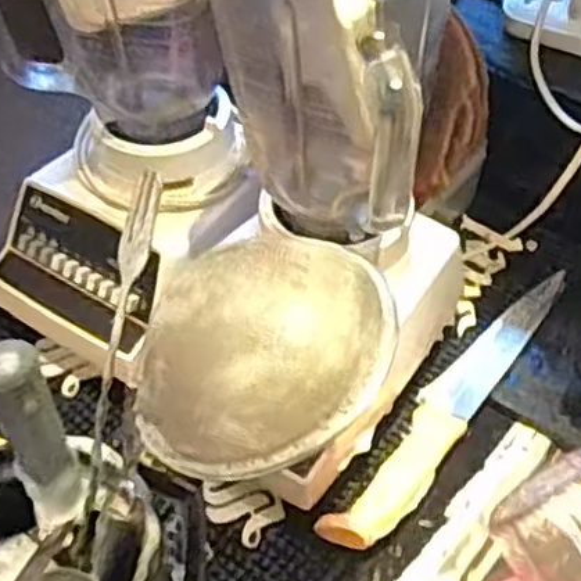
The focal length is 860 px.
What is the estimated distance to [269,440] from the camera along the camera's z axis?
36.1 cm

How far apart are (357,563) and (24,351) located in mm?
294

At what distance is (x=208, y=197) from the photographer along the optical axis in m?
0.645

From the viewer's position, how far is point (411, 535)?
0.595m

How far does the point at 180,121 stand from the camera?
2.087 feet

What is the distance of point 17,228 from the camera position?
0.675 m

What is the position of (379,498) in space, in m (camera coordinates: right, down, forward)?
(0.061, 0.141, 0.587)

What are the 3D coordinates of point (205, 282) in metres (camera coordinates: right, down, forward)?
(-0.037, -0.004, 0.384)

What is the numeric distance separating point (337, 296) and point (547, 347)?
0.368m

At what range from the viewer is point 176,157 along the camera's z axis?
631 mm

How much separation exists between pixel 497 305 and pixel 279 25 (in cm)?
37.7

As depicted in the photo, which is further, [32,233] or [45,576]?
[32,233]

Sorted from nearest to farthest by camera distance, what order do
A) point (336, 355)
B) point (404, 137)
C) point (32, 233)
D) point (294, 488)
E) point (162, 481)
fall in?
point (336, 355), point (404, 137), point (162, 481), point (294, 488), point (32, 233)

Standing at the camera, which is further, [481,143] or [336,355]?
[481,143]

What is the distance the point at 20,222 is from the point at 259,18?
0.318 meters

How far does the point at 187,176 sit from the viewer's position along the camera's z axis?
639 millimetres

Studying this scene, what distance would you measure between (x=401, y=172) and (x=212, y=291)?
11.4 centimetres

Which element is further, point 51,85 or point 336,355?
point 51,85

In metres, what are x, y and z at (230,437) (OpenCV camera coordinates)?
(-0.024, 0.061, 0.361)

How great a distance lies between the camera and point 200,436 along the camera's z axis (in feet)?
1.205

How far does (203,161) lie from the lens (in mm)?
640

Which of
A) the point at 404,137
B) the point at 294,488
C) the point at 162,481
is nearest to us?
the point at 404,137

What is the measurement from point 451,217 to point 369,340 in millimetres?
425
